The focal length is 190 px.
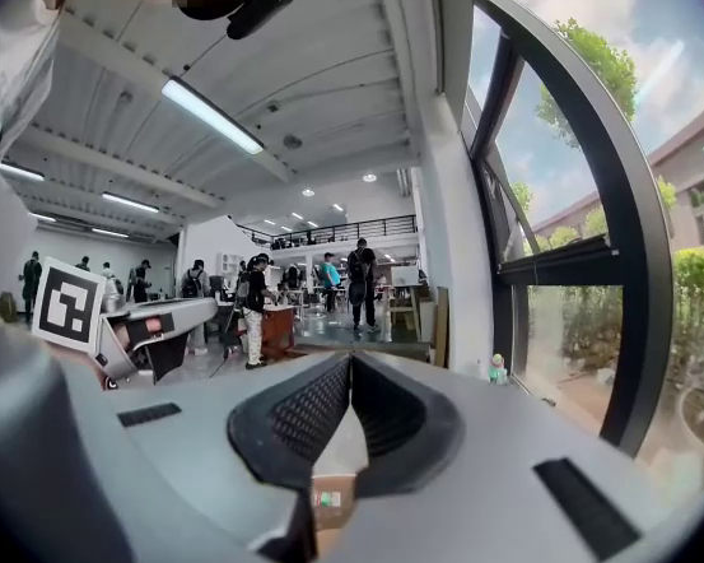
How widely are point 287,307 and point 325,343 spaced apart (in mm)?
762

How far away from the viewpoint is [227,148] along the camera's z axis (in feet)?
6.32

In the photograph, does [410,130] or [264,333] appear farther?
[264,333]

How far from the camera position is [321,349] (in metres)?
2.52

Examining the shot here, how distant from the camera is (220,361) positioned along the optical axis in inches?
93.39

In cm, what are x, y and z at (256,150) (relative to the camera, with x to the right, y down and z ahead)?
(-105.3, -139.8, 168.4)

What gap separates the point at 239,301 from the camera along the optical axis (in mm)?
2319

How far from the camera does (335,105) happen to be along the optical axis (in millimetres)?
1485

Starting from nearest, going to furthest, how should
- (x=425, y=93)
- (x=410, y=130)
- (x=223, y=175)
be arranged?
(x=425, y=93), (x=410, y=130), (x=223, y=175)

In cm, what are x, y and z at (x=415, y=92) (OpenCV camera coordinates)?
(55.0, -158.6, 113.6)

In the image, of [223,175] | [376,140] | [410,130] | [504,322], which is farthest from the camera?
[223,175]

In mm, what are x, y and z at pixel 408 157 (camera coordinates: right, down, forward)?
(744, -1616, 2163)

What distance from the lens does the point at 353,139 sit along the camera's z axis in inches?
80.57

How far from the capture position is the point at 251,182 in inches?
113.75

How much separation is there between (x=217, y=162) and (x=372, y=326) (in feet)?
11.39

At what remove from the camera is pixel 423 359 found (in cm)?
206.2

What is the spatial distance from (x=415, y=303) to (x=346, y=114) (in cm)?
236.0

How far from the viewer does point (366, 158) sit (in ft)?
7.68

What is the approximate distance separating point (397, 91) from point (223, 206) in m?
3.78

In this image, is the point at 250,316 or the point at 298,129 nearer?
the point at 298,129

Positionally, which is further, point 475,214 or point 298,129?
point 298,129

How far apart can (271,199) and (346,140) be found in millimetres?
1696

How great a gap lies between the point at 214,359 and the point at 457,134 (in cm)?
377.1
